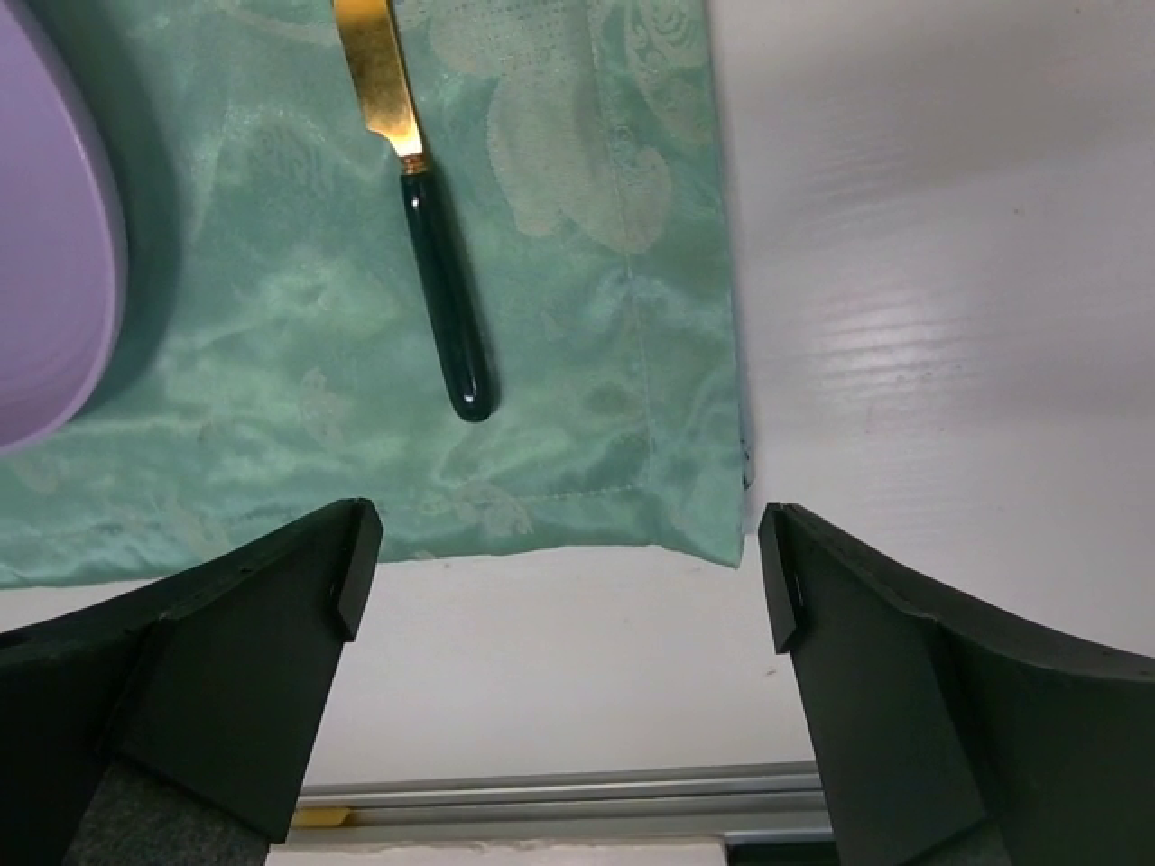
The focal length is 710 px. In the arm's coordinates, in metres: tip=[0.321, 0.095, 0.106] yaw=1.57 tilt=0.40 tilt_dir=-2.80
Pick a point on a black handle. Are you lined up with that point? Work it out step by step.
Black handle: pixel (459, 341)
Going straight down, the gripper lands at: (616, 356)
Gap right in the image ~ -0.049 m
Gap up in the image ~ 0.005 m
Image right, in the arm's axes = (cos(yaw), sin(yaw)) = (cos(1.57), sin(1.57)) = (0.001, 1.000)
Image up, in the arm's axes = (-sin(yaw), cos(yaw)) = (-1.000, 0.001)
Move = gap right * image right + gap up * image up = -0.049 * (0.001, 1.000) + 0.005 * (-1.000, 0.001) = (-0.005, -0.049) m
Target = tip + move = (0.321, 0.095) + (-0.005, -0.049) = (0.316, 0.046) m
Length of the move = sqrt((-0.005)**2 + (-0.049)**2) = 0.049 m
Lined up (within 0.02 m)? 0.049 >= 0.02, so no
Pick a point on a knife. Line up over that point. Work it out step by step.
Knife: pixel (370, 53)
Going straight down, the gripper lands at: (616, 356)
Gap right in the image ~ -0.068 m
Gap up in the image ~ 0.087 m
Image right, in the arm's axes = (cos(yaw), sin(yaw)) = (cos(1.57), sin(1.57)) = (0.001, 1.000)
Image up, in the arm's axes = (-sin(yaw), cos(yaw)) = (-1.000, 0.001)
Move = gap right * image right + gap up * image up = -0.068 * (0.001, 1.000) + 0.087 * (-1.000, 0.001) = (-0.087, -0.068) m
Target = tip + move = (0.321, 0.095) + (-0.087, -0.068) = (0.234, 0.027) m
Length of the move = sqrt((-0.087)**2 + (-0.068)**2) = 0.110 m
Lined up already (within 0.02 m)? 0.110 >= 0.02, so no
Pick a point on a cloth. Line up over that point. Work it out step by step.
Cloth: pixel (271, 388)
Going straight down, the gripper lands at: (616, 356)
Gap right in the image ~ -0.122 m
Gap up in the image ~ -0.018 m
Image right, in the arm's axes = (cos(yaw), sin(yaw)) = (cos(1.57), sin(1.57)) = (0.001, 1.000)
Image up, in the arm's axes = (-sin(yaw), cos(yaw)) = (-1.000, 0.001)
Move = gap right * image right + gap up * image up = -0.122 * (0.001, 1.000) + (-0.018) * (-1.000, 0.001) = (0.018, -0.122) m
Target = tip + move = (0.321, 0.095) + (0.018, -0.122) = (0.339, -0.027) m
Length of the move = sqrt(0.018**2 + (-0.122)**2) = 0.123 m
Lined up already (within 0.02 m)? 0.123 >= 0.02, so no
